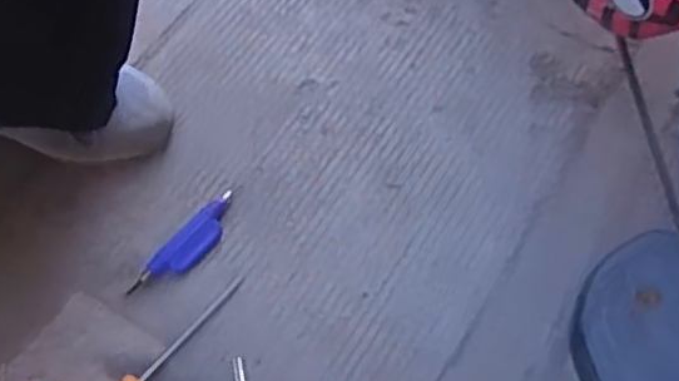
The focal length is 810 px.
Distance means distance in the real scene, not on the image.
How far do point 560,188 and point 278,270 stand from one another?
0.239m

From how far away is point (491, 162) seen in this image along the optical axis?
686 mm

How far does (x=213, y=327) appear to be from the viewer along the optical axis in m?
0.603

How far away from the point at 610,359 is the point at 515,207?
0.257m

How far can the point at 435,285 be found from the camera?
629 millimetres

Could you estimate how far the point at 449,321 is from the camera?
61.6cm

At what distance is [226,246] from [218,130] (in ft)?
0.351

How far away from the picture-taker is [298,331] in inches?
23.89

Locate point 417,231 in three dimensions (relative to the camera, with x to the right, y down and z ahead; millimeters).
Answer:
(61, 33, 651)

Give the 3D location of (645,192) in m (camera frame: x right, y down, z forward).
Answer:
(0.243, 0.002, 0.671)

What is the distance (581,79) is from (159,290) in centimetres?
40.6

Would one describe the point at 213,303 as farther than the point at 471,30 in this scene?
No

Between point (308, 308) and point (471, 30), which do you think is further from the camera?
point (471, 30)

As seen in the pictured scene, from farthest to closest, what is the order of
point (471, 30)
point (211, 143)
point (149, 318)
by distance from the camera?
point (471, 30), point (211, 143), point (149, 318)

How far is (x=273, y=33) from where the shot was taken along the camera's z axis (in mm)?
748

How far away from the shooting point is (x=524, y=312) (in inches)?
24.63

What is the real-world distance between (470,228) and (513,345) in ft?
0.322

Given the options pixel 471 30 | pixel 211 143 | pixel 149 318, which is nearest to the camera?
pixel 149 318

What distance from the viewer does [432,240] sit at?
0.648 meters

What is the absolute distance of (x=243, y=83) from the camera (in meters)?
0.716

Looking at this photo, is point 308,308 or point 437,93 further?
point 437,93

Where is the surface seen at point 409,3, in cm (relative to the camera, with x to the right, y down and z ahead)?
(6.3, -17.1, 76.7)

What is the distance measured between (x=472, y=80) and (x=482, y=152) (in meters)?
0.071
